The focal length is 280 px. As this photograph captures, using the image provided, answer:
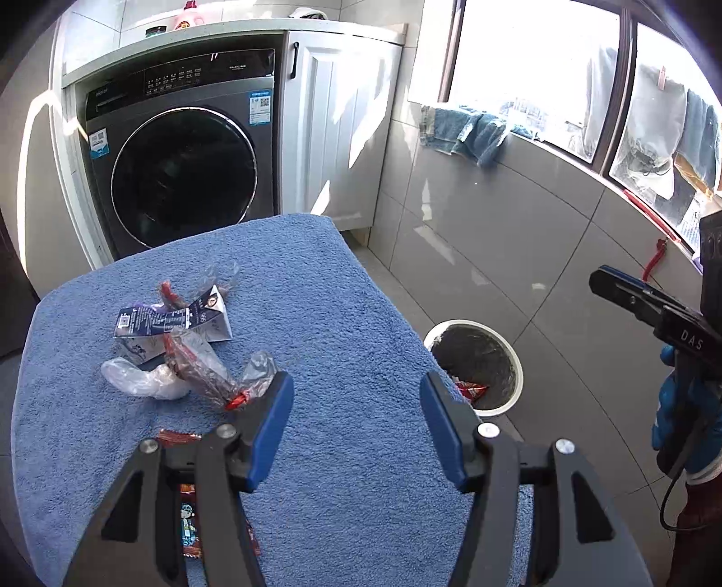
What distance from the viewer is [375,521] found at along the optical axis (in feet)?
0.556

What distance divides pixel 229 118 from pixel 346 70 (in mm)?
405

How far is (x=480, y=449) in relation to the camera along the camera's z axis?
0.230ft

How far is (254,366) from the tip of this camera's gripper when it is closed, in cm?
13.8

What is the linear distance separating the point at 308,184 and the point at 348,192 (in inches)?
6.75

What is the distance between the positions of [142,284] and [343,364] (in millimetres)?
311

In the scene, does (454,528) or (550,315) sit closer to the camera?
(454,528)

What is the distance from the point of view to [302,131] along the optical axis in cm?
75.9

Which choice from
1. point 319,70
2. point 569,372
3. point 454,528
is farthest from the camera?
point 319,70

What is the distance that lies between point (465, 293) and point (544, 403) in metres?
0.413

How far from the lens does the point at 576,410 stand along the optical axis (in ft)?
1.637

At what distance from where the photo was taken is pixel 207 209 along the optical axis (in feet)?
2.428

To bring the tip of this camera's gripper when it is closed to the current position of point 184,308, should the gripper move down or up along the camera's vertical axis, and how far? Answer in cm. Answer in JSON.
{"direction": "up", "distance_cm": 3.1}

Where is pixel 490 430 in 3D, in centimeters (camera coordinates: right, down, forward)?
(4.2, 4.0, 7.4)

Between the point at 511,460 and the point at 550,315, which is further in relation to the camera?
the point at 550,315

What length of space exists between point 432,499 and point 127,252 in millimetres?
1023

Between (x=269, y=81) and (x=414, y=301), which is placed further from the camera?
(x=414, y=301)

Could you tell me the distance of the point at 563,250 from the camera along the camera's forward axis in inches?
18.76

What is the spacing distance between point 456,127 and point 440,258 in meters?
0.423

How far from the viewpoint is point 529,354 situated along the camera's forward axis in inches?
24.74

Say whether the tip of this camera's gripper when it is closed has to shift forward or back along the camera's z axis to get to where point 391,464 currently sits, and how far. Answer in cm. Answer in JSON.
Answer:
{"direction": "forward", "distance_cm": 7.6}

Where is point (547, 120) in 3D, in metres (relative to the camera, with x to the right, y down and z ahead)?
(0.524, -0.505, 0.499)

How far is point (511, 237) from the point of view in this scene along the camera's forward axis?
0.600m

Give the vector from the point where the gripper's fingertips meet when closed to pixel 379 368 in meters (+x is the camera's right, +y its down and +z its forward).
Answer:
(0.023, 0.030, 0.144)

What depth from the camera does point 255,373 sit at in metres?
0.229

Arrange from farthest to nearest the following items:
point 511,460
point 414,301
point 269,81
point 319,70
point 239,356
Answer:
1. point 414,301
2. point 319,70
3. point 269,81
4. point 239,356
5. point 511,460

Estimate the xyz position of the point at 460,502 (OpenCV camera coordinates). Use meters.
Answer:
(0.089, 0.171, 0.182)
